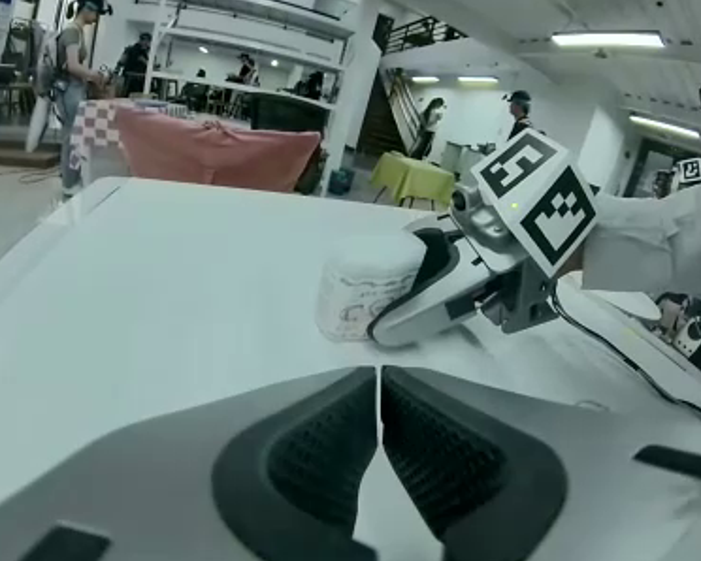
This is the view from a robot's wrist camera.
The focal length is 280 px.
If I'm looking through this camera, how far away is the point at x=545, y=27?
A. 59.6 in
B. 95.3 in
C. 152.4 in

B

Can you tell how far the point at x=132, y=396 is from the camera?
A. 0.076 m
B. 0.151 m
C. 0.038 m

B

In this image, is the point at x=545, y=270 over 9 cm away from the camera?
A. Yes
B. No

A

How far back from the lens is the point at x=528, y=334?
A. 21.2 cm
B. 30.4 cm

B

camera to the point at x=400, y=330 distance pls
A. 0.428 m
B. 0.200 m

B

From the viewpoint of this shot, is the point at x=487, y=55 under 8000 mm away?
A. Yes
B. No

A

